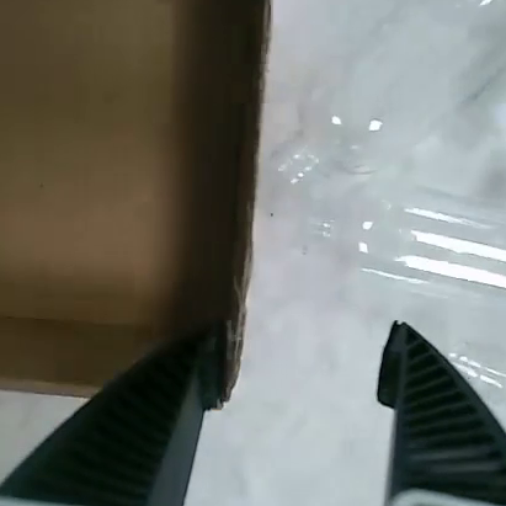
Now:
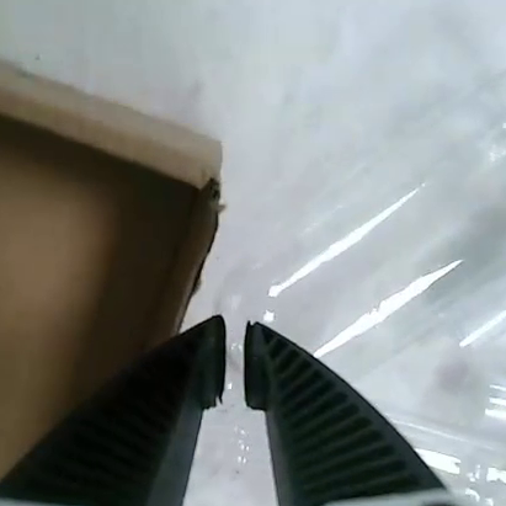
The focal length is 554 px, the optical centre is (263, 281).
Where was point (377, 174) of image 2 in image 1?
[410, 13]
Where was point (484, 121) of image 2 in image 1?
out of view
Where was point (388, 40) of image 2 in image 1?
out of view
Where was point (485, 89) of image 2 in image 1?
out of view
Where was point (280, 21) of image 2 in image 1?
out of view
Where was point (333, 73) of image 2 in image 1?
out of view
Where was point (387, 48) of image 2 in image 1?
out of view
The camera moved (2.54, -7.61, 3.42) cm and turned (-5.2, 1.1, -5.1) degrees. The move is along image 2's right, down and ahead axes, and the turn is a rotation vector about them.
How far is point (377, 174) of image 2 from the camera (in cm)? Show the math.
Match in image 1: (410, 13)
Lens distortion: small
Corrected for the turn = (410, 13) rotated by (5.2, -1.1, 5.1) degrees = (432, -36)
Disparity in y = -36 − 174 = -210 px
Pixels from centre = -36 − 281 = -317 px
Depth = (focal length × move down − pixels from centre × move ahead) ÷ disparity = (554 × (-7.61) − (-317) × 3.42) ÷ (-210) = (-4215.94 − (-1084.14)) ÷ (-210) = -3131.8 ÷ (-210) = 14.9 cm
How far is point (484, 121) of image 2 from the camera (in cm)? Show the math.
Match in image 1: out of view, so can't triangulate
Depth by eye ≈ 14.7 cm
